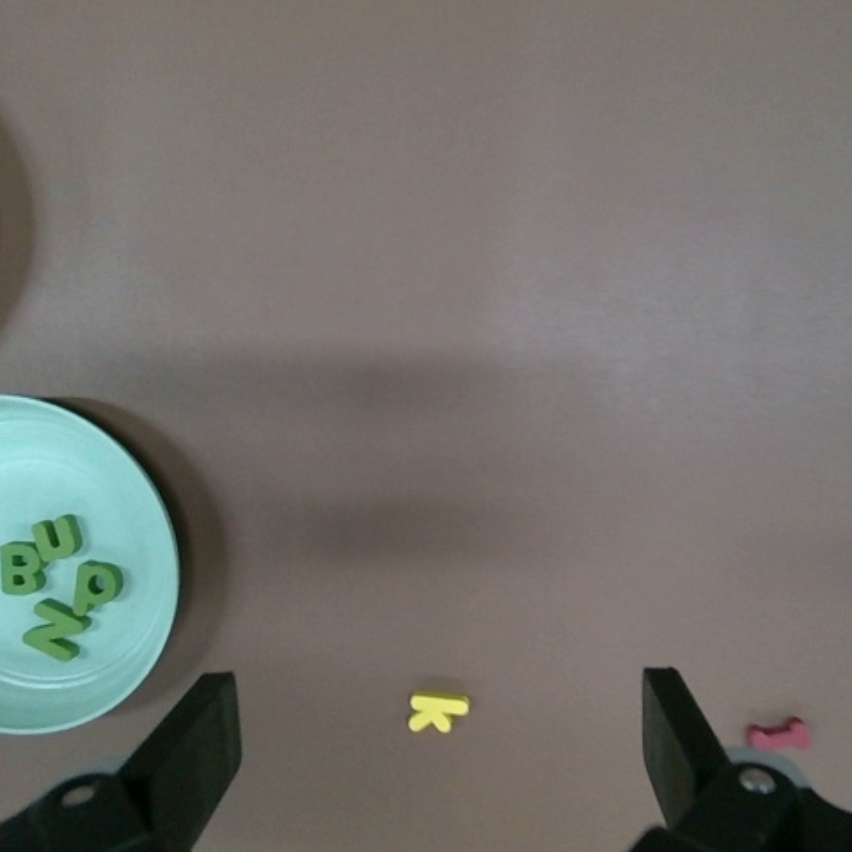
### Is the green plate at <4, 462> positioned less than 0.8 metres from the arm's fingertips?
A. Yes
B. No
A. Yes

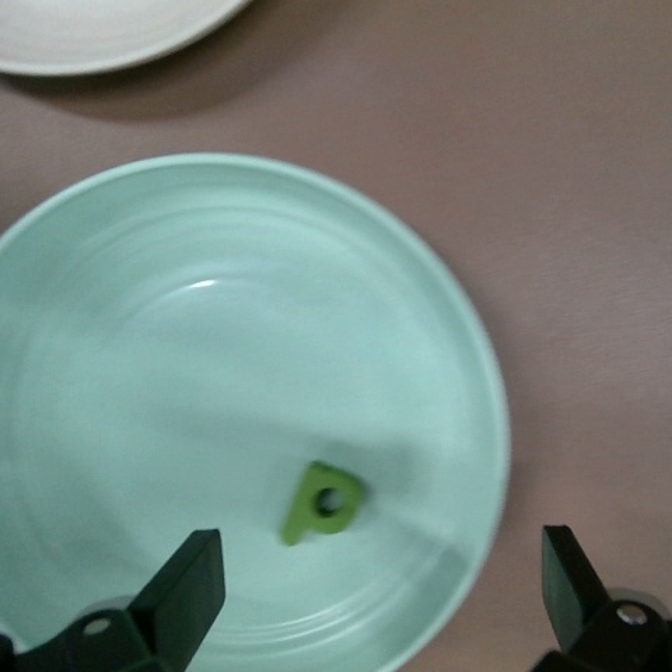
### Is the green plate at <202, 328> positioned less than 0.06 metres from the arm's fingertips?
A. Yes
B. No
B. No

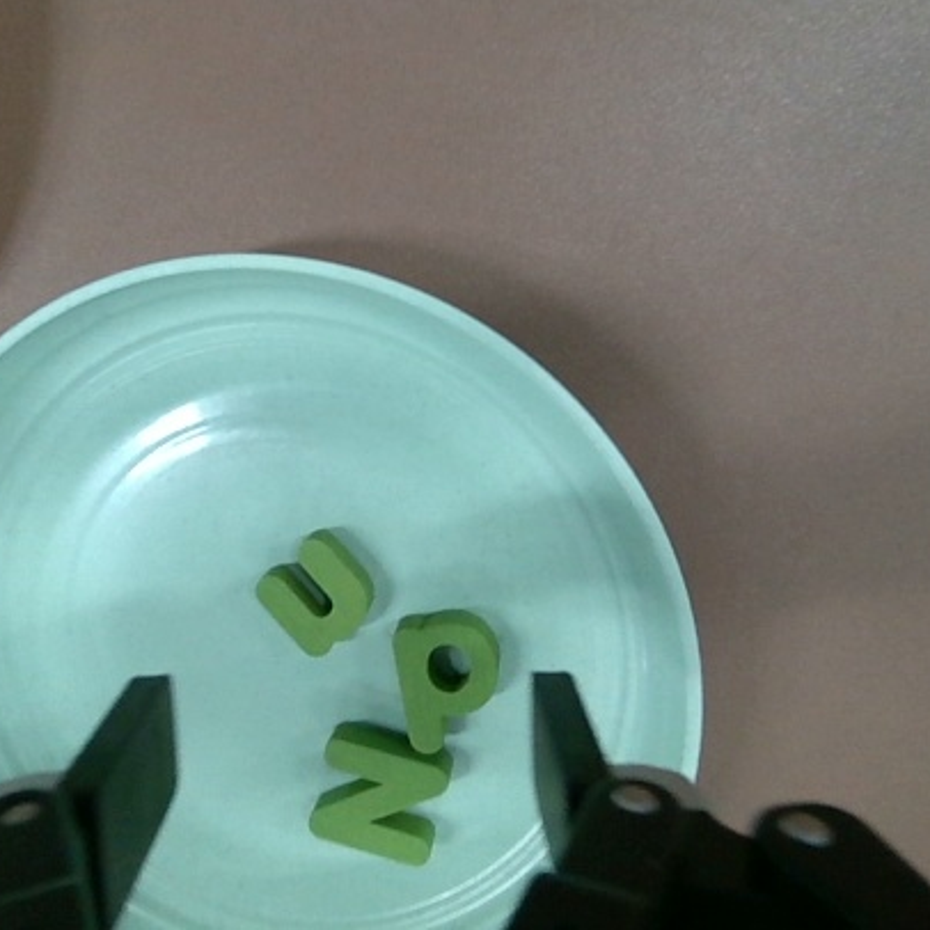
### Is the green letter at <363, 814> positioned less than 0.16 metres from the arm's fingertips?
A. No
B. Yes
B. Yes

